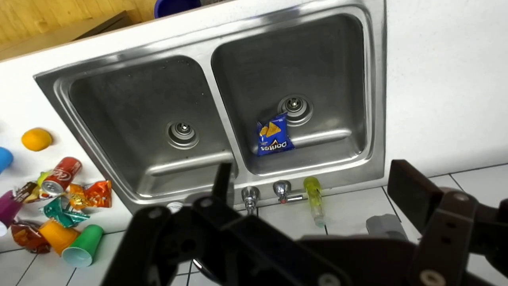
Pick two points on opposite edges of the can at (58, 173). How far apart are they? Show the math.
Real span ≈ 5.9 cm
Edge pixels: (53, 169), (70, 183)
Span in the image = sqrt((70 - 53)^2 + (183 - 169)^2) = 22 px
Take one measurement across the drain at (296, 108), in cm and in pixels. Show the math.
Real span ≈ 7.6 cm
Edge pixels: (287, 115), (308, 100)
Span in the image = sqrt((308 - 287)^2 + (115 - 100)^2) = 26 px
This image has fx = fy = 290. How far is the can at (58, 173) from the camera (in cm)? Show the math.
Distance from the camera = focal length * real span / span in the image = 290 * 5.9 / 22 = 77.8 cm
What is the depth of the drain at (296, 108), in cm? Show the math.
Distance from the camera = focal length * real span / span in the image = 290 * 7.6 / 26 = 84.8 cm
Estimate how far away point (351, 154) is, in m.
0.841
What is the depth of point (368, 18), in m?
0.610
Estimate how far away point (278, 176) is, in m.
0.871
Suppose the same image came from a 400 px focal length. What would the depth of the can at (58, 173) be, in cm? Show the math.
Distance from the camera = focal length * real span / span in the image = 400 * 5.9 / 22 = 107.3 cm
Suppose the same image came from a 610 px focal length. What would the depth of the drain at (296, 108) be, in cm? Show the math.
Distance from the camera = focal length * real span / span in the image = 610 * 7.6 / 26 = 178.3 cm
